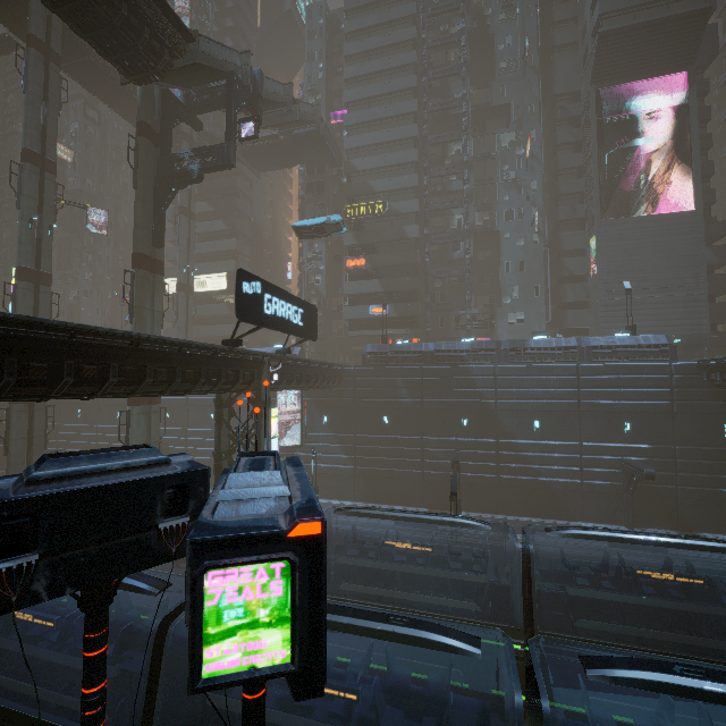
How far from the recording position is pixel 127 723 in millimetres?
9859

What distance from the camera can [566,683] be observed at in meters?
12.0

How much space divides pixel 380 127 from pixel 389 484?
134 ft

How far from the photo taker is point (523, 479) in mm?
28500

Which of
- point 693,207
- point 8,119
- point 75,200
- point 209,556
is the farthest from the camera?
point 8,119

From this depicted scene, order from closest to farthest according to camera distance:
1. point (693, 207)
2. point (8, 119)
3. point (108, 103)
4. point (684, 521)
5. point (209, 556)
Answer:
point (209, 556), point (684, 521), point (693, 207), point (108, 103), point (8, 119)

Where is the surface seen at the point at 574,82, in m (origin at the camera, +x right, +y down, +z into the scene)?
(24.51, -32.53, 42.06)

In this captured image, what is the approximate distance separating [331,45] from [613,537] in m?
62.4

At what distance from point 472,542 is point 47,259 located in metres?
37.9

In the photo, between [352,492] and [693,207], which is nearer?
[352,492]

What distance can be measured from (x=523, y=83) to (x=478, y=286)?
23371 mm

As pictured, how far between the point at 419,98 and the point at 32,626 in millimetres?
55293

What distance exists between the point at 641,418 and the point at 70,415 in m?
56.3

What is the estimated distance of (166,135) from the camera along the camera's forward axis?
2538 centimetres

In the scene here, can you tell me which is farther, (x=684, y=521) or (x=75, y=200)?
(x=75, y=200)

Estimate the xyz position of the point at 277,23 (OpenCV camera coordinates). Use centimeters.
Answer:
(-1319, -5232, 5591)

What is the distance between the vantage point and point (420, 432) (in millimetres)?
31047

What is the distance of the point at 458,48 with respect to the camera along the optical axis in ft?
146

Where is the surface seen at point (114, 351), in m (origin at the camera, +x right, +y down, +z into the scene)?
(-7.66, -0.37, 11.16)

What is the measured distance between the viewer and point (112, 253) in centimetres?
6222

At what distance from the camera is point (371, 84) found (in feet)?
144

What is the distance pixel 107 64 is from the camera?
1390 inches

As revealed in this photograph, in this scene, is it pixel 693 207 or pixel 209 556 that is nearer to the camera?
pixel 209 556
